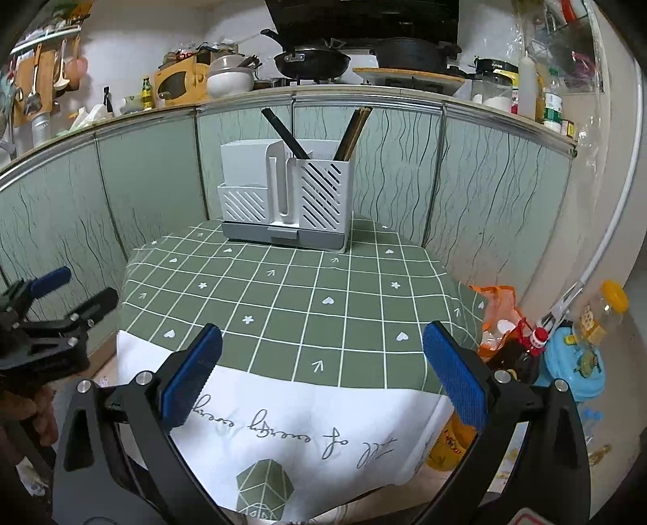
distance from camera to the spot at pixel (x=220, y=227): 52.2 centimetres
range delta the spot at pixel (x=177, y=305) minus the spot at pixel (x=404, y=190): -36.7 centimetres
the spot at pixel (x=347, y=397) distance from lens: 21.8 centimetres
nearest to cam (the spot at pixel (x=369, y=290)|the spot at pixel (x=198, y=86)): the spot at pixel (x=369, y=290)
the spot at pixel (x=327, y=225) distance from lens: 41.3 centimetres
